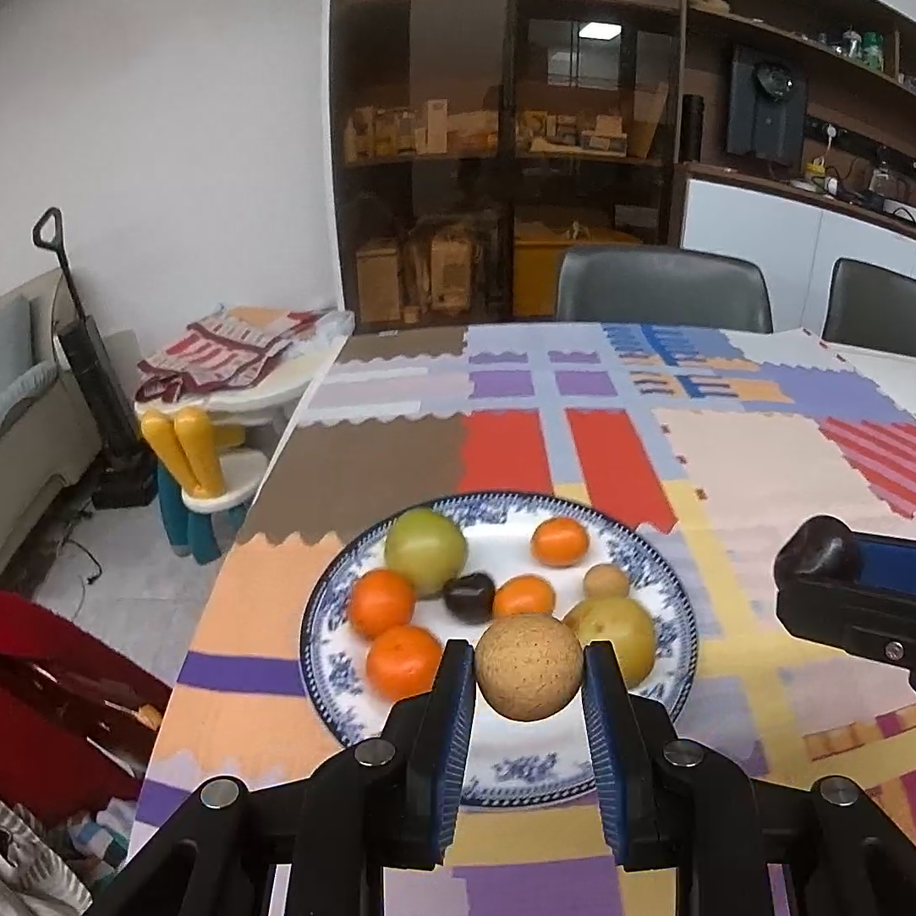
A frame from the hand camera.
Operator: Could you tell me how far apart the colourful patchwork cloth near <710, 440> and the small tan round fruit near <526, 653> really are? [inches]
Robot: 15.9 inches
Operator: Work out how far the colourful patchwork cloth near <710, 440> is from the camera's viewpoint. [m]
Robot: 0.459 meters
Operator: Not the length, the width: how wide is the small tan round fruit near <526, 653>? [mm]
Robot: 23 millimeters
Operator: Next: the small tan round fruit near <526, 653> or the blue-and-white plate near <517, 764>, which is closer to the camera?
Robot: the small tan round fruit
